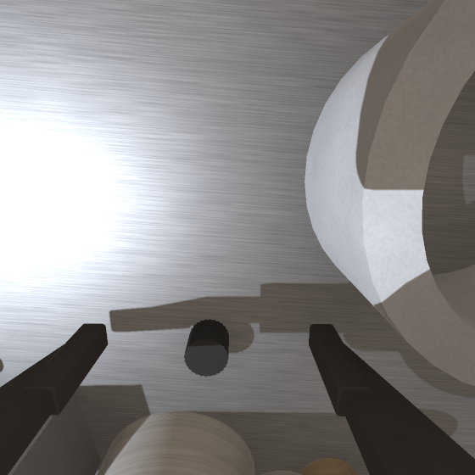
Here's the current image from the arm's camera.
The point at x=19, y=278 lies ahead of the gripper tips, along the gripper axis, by 0.3 inches.
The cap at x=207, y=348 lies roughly 0.2 inches from the fingertips.
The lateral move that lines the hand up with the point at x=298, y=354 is 1.4 inches right.
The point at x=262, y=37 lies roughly 4.0 inches from the fingertips.
